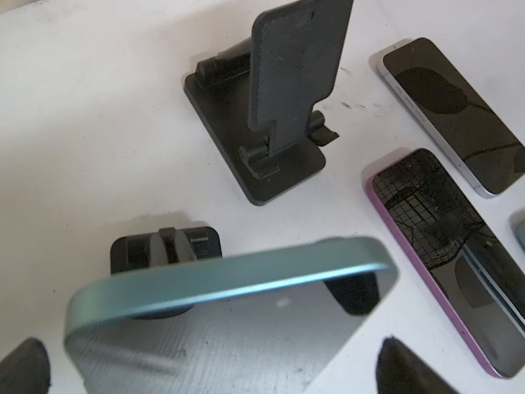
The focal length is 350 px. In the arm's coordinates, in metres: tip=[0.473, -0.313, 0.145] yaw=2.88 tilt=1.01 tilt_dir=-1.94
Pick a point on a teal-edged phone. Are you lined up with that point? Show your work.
Teal-edged phone: pixel (219, 323)
Spot straight below the gripper: (211, 360)
Error right in the image ~ -0.003 m
Error up in the image ~ 0.005 m
Image right, in the arm's axes = (cos(yaw), sin(yaw)) = (cos(2.88), sin(2.88)) = (-0.966, 0.259)
Image up, in the arm's axes = (-sin(yaw), cos(yaw)) = (-0.259, -0.966)
Move = error right * image right + error up * image up = -0.003 * (-0.966, 0.259) + 0.005 * (-0.259, -0.966) = (0.002, -0.006) m
Goal = tip + move = (0.473, -0.313) + (0.002, -0.006) = (0.475, -0.319) m
Length of the move = sqrt(0.002**2 + (-0.006)**2) = 0.006 m
Lined up (within 0.02 m)? 0.006 < 0.02, so yes
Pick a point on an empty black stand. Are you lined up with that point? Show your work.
Empty black stand: pixel (293, 83)
Spot straight below the gripper: (211, 360)
Error right in the image ~ 0.056 m
Error up in the image ~ 0.137 m
Image right, in the arm's axes = (cos(yaw), sin(yaw)) = (cos(2.88), sin(2.88)) = (-0.966, 0.259)
Image up, in the arm's axes = (-sin(yaw), cos(yaw)) = (-0.259, -0.966)
Move = error right * image right + error up * image up = 0.056 * (-0.966, 0.259) + 0.137 * (-0.259, -0.966) = (-0.090, -0.118) m
Goal = tip + move = (0.473, -0.313) + (-0.090, -0.118) = (0.383, -0.431) m
Length of the move = sqrt((-0.090)**2 + (-0.118)**2) = 0.148 m
Lined up (within 0.02 m)? 0.148 >= 0.02, so no
